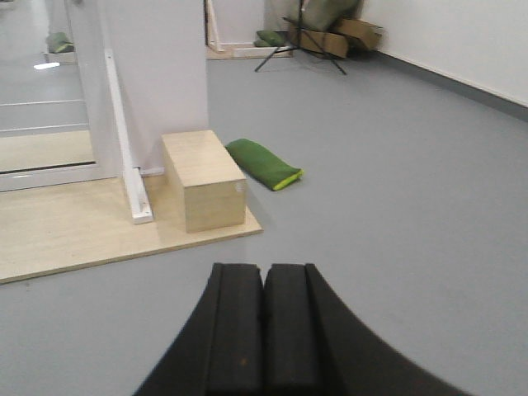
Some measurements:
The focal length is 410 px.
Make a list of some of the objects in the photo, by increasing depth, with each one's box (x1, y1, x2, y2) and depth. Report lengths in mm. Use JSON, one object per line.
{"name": "light wooden box", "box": [163, 130, 247, 233], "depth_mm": 1514}
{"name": "wooden board", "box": [0, 177, 262, 283], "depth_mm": 1585}
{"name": "white partition panel", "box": [106, 0, 209, 172], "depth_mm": 1720}
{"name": "green sandbag", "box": [226, 139, 304, 191], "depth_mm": 2101}
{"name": "white partition panel", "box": [362, 0, 528, 106], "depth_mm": 3115}

